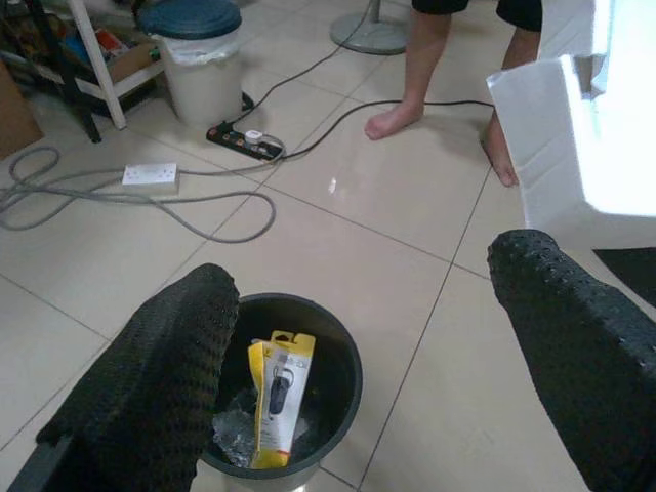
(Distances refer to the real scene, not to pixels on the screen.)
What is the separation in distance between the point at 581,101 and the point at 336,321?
1.675 feet

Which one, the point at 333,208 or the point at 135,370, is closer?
the point at 135,370

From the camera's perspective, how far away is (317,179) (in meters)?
1.206

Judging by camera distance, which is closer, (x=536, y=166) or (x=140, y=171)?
(x=536, y=166)

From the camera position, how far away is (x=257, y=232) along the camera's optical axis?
106.0 centimetres

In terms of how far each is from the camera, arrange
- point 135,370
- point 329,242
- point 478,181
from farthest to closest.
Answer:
point 478,181 > point 329,242 > point 135,370

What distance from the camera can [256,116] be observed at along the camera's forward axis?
137.8cm

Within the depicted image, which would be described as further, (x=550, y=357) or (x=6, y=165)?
(x=6, y=165)

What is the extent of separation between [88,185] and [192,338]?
1.228 meters

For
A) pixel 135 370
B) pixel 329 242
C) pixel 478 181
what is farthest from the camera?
pixel 478 181

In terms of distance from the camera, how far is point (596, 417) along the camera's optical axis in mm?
65

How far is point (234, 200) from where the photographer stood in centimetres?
112.1

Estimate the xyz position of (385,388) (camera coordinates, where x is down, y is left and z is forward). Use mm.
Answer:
(291, -108, 833)

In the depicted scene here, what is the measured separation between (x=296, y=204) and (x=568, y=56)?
99.6 centimetres

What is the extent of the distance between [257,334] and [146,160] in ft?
2.479

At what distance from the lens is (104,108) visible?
4.227 feet

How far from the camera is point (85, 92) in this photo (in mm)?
1244

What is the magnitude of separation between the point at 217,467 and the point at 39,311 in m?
0.626

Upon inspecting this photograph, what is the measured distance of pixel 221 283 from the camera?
0.300ft

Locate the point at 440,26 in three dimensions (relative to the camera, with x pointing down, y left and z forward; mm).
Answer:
(-616, -305, 1170)

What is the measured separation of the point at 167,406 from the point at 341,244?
993mm

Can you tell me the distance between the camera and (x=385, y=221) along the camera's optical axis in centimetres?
112.1

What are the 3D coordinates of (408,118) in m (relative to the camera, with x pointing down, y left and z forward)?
(-0.417, -0.253, 1.380)
